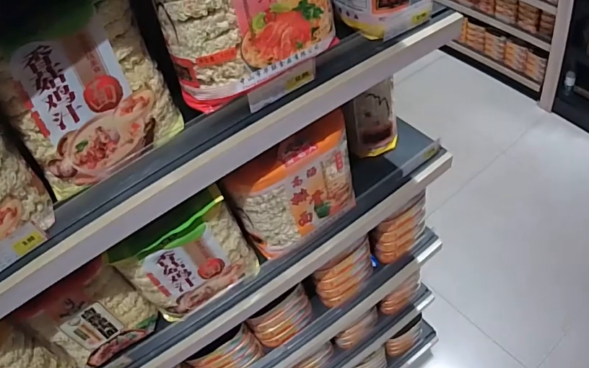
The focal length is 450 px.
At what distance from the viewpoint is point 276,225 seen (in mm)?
681

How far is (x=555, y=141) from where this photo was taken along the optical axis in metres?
2.030

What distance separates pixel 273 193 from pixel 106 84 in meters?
0.283

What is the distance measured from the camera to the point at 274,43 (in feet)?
1.511

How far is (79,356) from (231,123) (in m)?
0.475

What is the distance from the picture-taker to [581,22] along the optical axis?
173.1cm

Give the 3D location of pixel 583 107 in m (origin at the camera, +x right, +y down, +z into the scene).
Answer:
(1.554, -0.387, 2.029)

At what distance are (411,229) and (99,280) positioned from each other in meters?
0.675

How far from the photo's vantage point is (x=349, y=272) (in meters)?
0.924

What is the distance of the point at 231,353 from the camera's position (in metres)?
0.844

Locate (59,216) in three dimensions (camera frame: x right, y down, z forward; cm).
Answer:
(-27.6, 4.4, 47.3)

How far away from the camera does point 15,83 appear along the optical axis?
0.385m

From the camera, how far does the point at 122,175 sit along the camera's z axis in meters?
0.494

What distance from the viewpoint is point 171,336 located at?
2.224 ft

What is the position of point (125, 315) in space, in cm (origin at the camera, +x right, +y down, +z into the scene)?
(-26.3, 20.5, 63.7)
